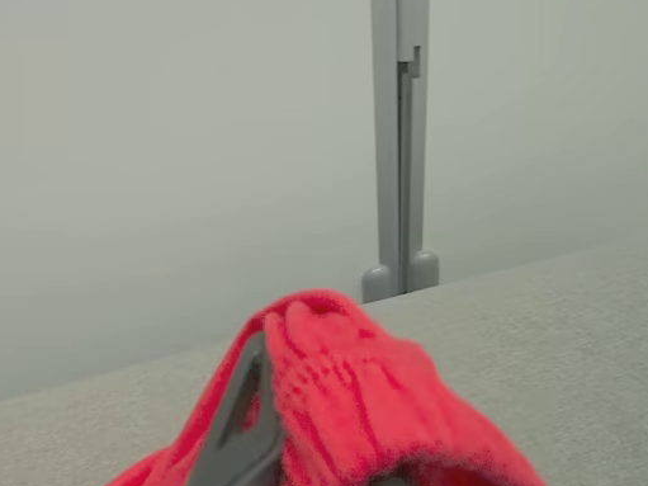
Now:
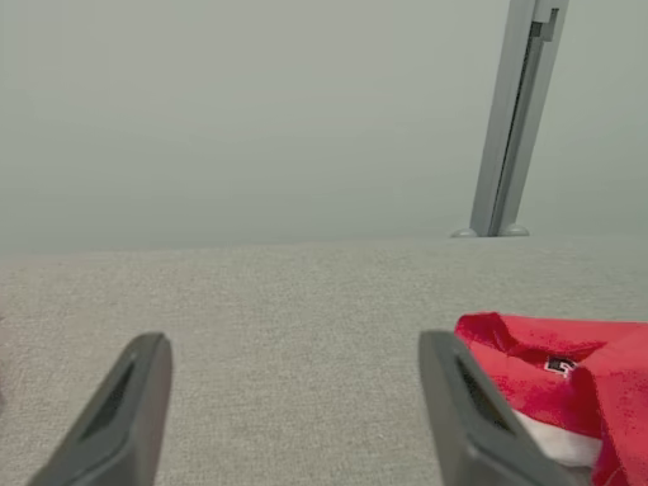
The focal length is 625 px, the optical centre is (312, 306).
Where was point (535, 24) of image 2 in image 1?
[401, 64]
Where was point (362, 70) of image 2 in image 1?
[241, 141]
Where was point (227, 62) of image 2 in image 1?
[103, 160]
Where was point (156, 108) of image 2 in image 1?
[39, 218]
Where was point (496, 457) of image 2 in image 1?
on the gripper
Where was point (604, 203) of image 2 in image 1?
[502, 214]
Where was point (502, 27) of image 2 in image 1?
[371, 71]
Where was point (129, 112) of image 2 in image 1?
[12, 228]
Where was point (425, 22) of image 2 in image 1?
[294, 83]
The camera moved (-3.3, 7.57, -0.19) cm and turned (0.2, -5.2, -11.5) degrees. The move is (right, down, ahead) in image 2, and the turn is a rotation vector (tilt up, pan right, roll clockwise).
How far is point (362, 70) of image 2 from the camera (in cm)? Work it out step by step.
In image 1: (241, 141)
Lens distortion: small
With the camera's turn undone = (241, 141) rotated by (-0.2, 5.2, 11.5) degrees = (332, 139)
Shift in y = 139 - 70 = 69 px
Pixels from centre = 139 - 306 = -167 px
Depth = (focal length · move down - pixels from centre · move ahead) / shift = (625 · 7.57 - (-167) · (-0.19)) / 69 = (4731.25 - 31.73) / 69 = 4699.52 / 69 = 68.1 cm
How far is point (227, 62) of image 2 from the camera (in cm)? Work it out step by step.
In image 1: (103, 160)
Lens distortion: small
With the camera's turn undone = (103, 160) rotated by (-0.2, 5.2, 11.5) degrees = (196, 133)
Shift in y = 133 - 62 = 71 px
Pixels from centre = 133 - 306 = -173 px
Depth = (focal length · move down - pixels from centre · move ahead) / shift = (625 · 7.57 - (-173) · (-0.19)) / 71 = (4731.25 - 32.87) / 71 = 4698.38 / 71 = 66.2 cm
